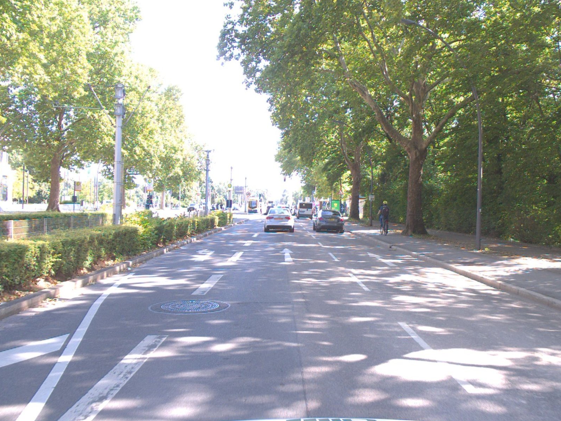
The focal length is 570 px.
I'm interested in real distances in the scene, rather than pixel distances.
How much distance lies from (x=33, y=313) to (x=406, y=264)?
10.3 m

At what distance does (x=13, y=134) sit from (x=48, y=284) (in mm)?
51824

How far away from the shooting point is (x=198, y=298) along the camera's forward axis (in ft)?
30.2

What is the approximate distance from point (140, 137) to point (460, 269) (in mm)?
47968

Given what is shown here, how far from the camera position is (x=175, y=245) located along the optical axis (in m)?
20.7

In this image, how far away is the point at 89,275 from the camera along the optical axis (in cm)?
1155

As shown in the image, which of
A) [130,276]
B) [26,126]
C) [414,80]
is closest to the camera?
[130,276]

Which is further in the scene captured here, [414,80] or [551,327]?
[414,80]

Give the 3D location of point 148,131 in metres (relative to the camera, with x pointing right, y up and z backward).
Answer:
(-13.77, 7.79, -59.73)

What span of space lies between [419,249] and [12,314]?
49.3ft

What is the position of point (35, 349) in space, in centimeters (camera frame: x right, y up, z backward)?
(-259, -140, -613)

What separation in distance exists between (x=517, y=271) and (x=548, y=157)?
436 inches

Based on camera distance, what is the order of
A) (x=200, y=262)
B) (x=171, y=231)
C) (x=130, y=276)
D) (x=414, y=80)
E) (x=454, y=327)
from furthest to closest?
1. (x=414, y=80)
2. (x=171, y=231)
3. (x=200, y=262)
4. (x=130, y=276)
5. (x=454, y=327)

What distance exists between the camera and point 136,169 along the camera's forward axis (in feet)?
257

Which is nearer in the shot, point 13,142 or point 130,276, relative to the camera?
point 130,276

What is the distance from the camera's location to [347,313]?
817 cm

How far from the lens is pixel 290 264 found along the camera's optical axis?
48.3ft

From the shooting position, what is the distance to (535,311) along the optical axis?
8.97 m

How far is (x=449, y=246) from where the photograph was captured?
2157 centimetres

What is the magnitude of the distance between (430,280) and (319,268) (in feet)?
9.17

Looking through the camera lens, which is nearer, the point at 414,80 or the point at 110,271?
the point at 110,271

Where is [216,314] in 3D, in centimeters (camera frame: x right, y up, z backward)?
(-88, -136, -784)

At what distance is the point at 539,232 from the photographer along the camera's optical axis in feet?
77.4
